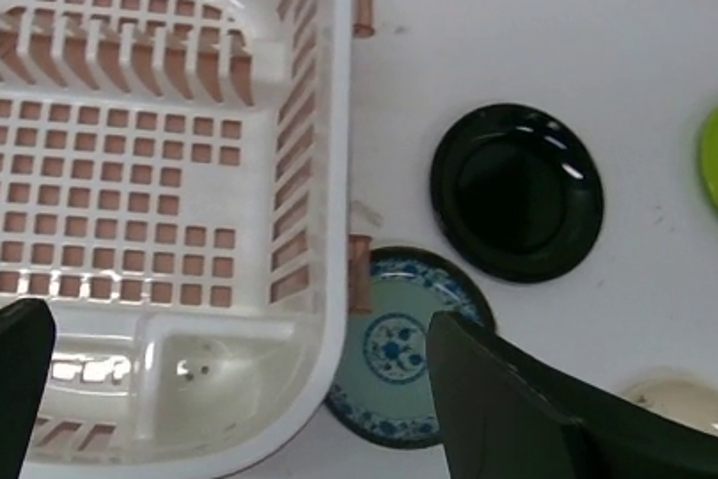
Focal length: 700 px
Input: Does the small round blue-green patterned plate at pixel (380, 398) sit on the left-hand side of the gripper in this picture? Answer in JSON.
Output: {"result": false}
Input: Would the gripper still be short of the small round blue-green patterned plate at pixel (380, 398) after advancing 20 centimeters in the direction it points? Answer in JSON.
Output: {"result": false}
